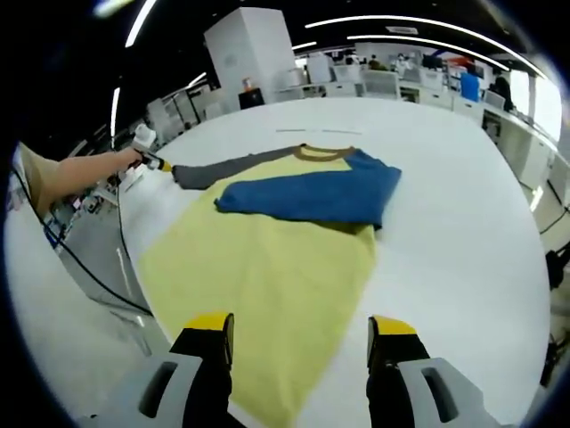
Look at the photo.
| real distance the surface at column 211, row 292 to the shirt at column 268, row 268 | 7.8 cm. |
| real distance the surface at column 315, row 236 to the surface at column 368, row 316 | 10.9 cm. |
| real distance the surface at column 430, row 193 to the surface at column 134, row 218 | 74.5 cm. |
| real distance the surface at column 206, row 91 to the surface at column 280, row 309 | 460.4 cm. |
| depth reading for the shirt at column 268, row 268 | 20.7 cm. |
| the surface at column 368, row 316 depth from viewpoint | 14.7 cm. |
